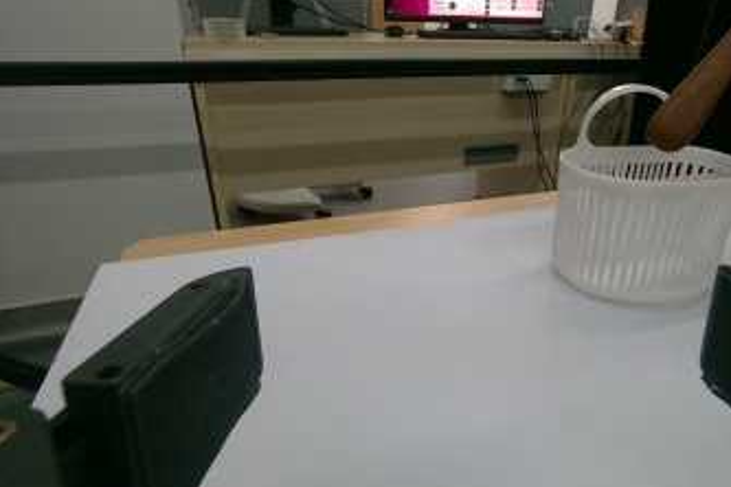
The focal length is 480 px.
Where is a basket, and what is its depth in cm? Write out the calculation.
Pixel: (648, 200)
Edge pixels: (560, 167), (729, 230)
Apparent size = √((729 − 560)² + (230 − 167)²) = 180 px
Physical size ≈ 12.2 cm
Depth = focal length × physical size ÷ apparent size = 480 × 12.2 ÷ 180 = 32.5 cm
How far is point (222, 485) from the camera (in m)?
0.20
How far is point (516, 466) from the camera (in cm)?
21.8
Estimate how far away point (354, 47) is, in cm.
128.8
